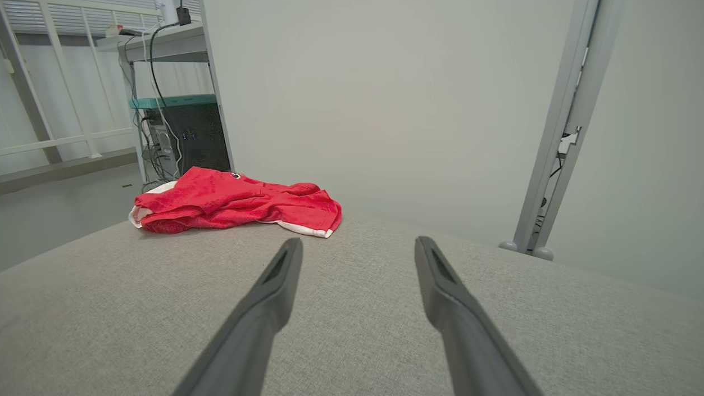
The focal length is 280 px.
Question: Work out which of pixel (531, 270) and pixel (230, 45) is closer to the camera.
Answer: pixel (531, 270)

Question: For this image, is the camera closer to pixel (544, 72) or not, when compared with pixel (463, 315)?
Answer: No.

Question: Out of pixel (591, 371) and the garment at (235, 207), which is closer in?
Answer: pixel (591, 371)

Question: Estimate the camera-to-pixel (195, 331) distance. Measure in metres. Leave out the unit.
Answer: 0.237

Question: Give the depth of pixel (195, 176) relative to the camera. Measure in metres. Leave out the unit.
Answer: 0.484

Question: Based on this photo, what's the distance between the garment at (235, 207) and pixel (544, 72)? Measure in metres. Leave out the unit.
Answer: 0.573

